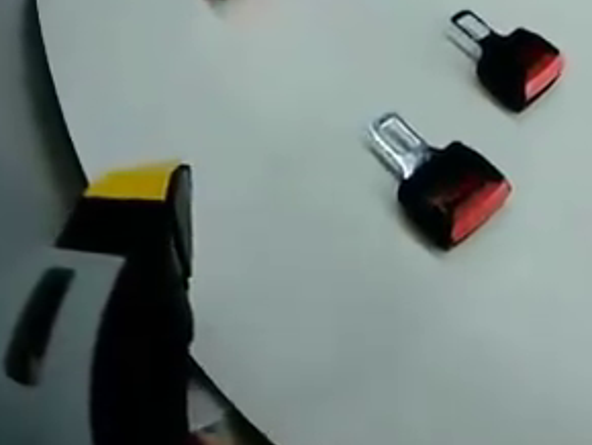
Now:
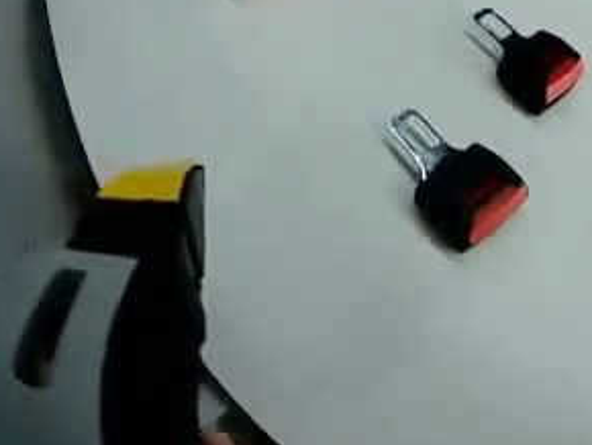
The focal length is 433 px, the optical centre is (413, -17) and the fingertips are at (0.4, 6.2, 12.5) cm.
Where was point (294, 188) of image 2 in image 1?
[282, 193]
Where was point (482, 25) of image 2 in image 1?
[461, 26]
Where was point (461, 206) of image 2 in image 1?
[442, 203]
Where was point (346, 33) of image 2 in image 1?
[326, 42]
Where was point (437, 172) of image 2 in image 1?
[419, 171]
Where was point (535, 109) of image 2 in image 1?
[516, 106]
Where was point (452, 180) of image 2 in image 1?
[433, 179]
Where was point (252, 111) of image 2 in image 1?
[239, 120]
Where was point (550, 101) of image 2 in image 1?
[530, 97]
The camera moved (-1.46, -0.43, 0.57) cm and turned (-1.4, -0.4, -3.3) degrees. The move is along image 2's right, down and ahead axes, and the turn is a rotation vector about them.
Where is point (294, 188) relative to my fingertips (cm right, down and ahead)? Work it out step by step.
Same point in image 1: (282, 193)
Lens distortion: too large to triangulate
Depth by eye ≈ 21.5 cm
Right of the camera ≈ -6.6 cm
Down from the camera ≈ 11.4 cm
From the fingertips = (right, down, depth) − fingertips = (-6.6, 11.4, 21.5) − (0.4, 6.2, 12.5) = (-7.0, 5.2, 9.0) cm
Would closing now pinch that exact spot? no
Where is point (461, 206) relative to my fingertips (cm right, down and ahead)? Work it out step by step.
Same point in image 1: (442, 203)
Lens distortion: too large to triangulate
Depth by eye ≈ 19.5 cm
Right of the camera ≈ 2.4 cm
Down from the camera ≈ 11.1 cm
From the fingertips = (right, down, depth) − fingertips = (2.4, 11.1, 19.5) − (0.4, 6.2, 12.5) = (2.0, 4.9, 7.0) cm
Would closing now pinch that exact spot? no
